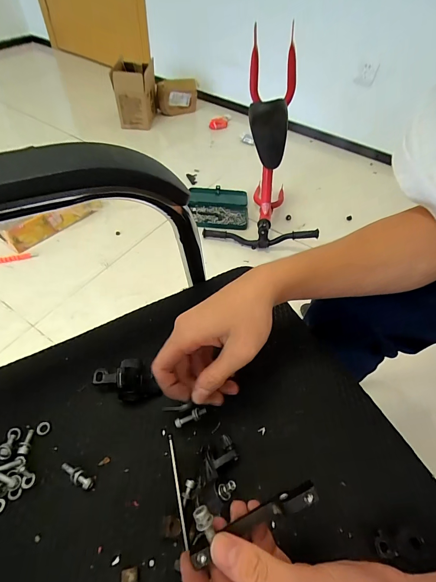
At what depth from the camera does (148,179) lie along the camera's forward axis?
0.255 meters

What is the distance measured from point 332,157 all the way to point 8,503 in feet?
5.501

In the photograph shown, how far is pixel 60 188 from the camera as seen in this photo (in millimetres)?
224

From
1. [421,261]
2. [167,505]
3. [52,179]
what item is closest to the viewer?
[52,179]

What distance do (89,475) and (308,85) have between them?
1.385 metres

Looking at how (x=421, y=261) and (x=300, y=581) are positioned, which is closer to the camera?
(x=300, y=581)

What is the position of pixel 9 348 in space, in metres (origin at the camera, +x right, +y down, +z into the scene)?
(-0.569, 0.156, 0.839)

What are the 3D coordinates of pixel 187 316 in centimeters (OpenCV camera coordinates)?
(-2.6, 2.2, 26.2)

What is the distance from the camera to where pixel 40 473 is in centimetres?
28.2

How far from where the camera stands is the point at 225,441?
0.957ft

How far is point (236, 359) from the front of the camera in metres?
0.255

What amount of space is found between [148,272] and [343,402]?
0.827m

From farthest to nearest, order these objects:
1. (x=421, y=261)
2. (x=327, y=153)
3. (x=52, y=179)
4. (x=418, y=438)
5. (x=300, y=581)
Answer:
(x=327, y=153) > (x=418, y=438) > (x=421, y=261) > (x=52, y=179) > (x=300, y=581)

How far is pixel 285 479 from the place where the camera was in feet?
0.937

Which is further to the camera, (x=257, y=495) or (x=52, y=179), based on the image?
(x=257, y=495)

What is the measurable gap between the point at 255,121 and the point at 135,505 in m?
0.869

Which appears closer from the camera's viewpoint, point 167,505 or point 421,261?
point 167,505

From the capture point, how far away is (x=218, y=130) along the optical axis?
5.085 ft

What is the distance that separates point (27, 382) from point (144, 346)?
0.126 metres

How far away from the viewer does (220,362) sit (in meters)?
0.255

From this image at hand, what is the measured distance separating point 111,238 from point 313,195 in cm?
87.2

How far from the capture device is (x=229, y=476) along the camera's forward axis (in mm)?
288

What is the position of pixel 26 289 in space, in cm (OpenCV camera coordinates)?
(-58.6, -0.6, 94.0)
